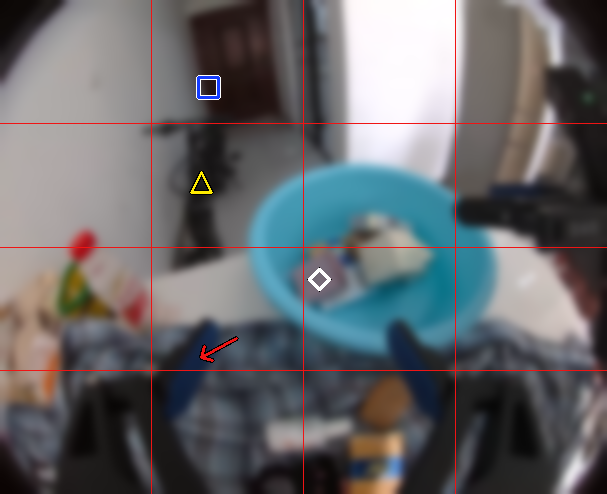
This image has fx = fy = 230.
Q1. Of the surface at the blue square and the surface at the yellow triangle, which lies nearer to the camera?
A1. The surface at the yellow triangle is nearer.

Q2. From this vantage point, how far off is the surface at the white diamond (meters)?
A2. Somewhere near 0.29 m.

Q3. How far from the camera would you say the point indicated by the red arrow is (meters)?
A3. Somewhere near 0.09 m.

